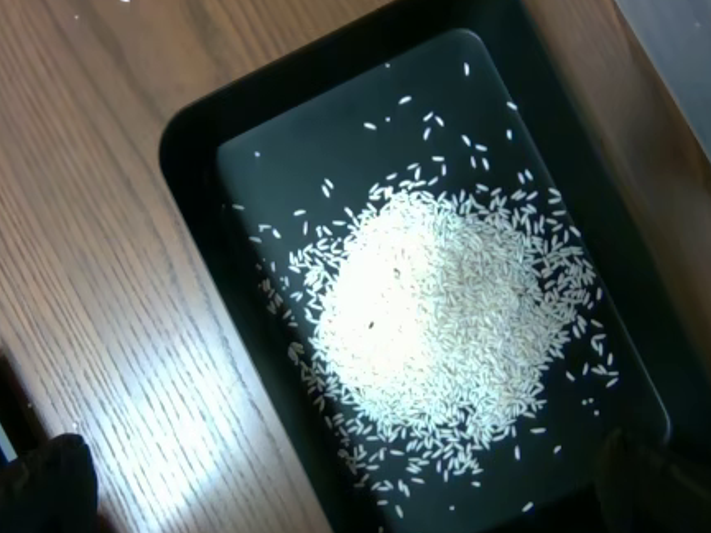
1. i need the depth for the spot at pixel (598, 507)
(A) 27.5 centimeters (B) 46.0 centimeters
(A) 27.5 centimeters
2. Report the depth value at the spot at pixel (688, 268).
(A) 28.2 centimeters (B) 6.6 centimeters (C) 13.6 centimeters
(A) 28.2 centimeters
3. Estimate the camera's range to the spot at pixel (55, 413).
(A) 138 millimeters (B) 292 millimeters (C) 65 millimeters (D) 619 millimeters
(B) 292 millimeters
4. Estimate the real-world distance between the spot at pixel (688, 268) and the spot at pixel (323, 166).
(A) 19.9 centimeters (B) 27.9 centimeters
(A) 19.9 centimeters
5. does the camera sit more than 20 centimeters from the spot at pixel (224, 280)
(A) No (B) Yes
(B) Yes
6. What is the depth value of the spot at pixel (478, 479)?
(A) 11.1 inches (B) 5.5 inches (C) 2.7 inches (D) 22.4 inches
(A) 11.1 inches
